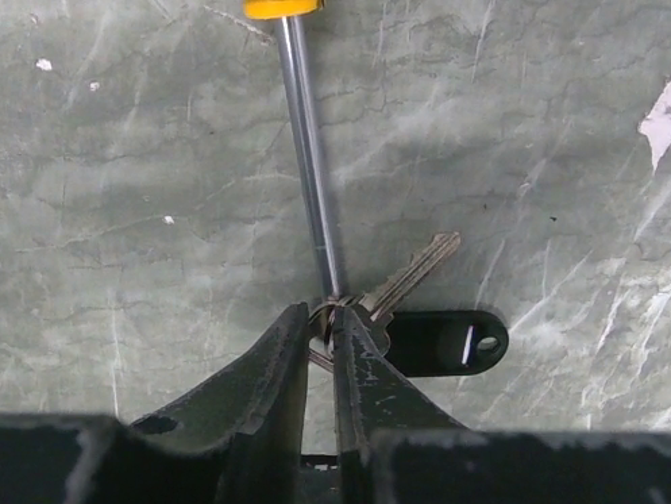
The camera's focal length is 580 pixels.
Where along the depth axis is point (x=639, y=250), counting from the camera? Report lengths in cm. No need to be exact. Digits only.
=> 16
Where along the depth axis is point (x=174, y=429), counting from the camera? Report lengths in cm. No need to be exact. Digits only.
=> 7
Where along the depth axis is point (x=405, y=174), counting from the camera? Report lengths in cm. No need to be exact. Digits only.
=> 15
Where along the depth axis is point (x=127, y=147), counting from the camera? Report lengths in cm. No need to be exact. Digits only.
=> 14
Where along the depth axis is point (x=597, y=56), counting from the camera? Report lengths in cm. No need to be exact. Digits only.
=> 14
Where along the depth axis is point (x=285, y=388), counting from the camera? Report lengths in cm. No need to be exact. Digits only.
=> 10
